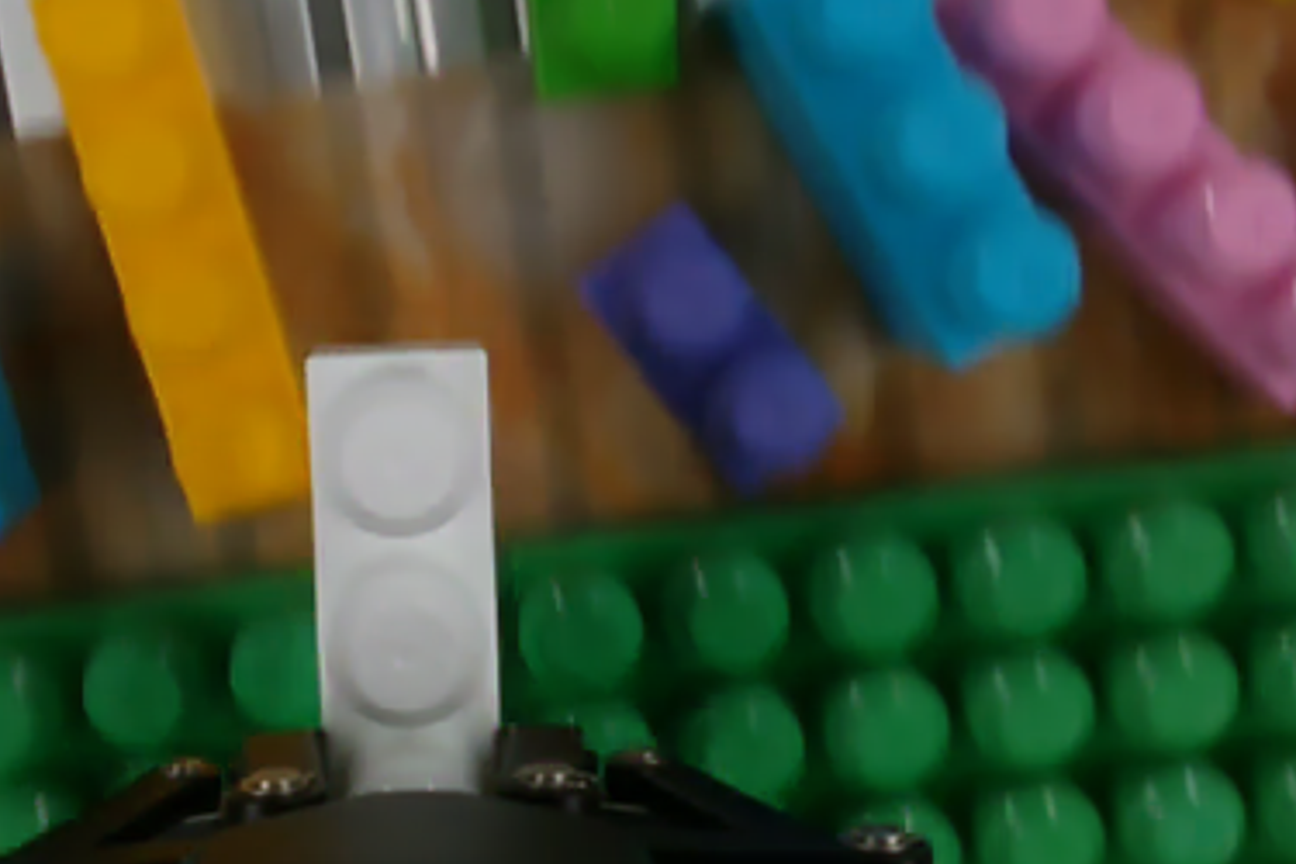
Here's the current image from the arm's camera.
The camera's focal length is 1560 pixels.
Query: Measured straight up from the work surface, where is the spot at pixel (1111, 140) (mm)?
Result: Around 39 mm.
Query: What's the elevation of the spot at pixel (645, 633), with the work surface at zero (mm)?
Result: Around 26 mm.
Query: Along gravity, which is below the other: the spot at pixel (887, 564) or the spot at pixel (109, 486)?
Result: The spot at pixel (109, 486).
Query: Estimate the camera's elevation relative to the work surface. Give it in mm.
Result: Around 367 mm.
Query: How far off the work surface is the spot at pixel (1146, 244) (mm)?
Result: Around 21 mm.
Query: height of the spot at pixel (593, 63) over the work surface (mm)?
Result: Around 35 mm.
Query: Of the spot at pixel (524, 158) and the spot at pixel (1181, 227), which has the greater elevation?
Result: The spot at pixel (1181, 227).
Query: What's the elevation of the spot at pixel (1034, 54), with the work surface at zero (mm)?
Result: Around 40 mm.
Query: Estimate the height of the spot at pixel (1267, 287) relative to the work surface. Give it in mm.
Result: Around 28 mm.
